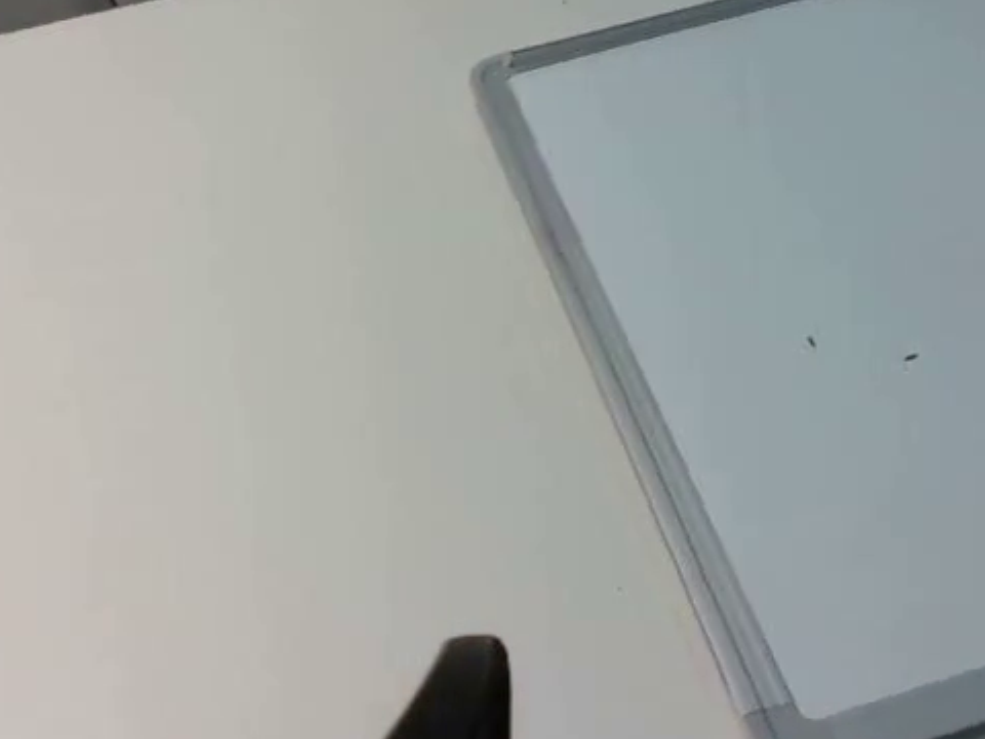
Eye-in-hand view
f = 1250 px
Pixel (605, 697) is 0.0 centimetres above the tabletop.
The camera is 38.2 centimetres above the tabletop.
